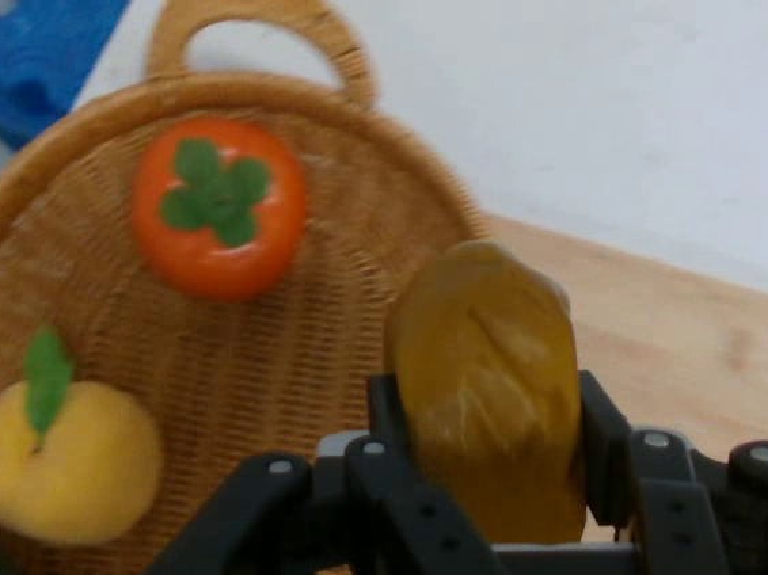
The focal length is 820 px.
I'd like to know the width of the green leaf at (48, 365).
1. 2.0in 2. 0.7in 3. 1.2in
2

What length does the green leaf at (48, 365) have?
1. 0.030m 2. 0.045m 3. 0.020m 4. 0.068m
2

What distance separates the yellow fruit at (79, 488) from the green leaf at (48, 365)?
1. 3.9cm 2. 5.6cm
2

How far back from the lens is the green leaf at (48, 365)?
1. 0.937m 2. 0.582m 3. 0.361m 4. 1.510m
3

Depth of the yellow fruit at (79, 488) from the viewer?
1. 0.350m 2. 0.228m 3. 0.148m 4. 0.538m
1

